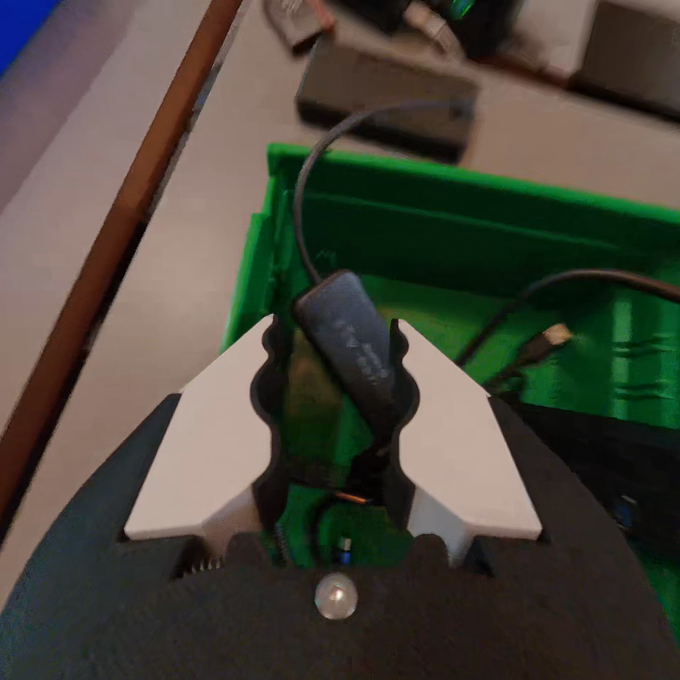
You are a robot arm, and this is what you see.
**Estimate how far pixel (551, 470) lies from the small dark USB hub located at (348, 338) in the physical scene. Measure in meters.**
0.122 meters

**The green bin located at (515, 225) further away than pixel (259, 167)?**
No

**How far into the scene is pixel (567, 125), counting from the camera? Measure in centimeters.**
28.9 centimeters

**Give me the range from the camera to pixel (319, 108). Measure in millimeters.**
265 millimeters

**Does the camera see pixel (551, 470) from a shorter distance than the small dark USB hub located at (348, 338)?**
Yes

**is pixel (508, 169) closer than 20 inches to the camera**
Yes

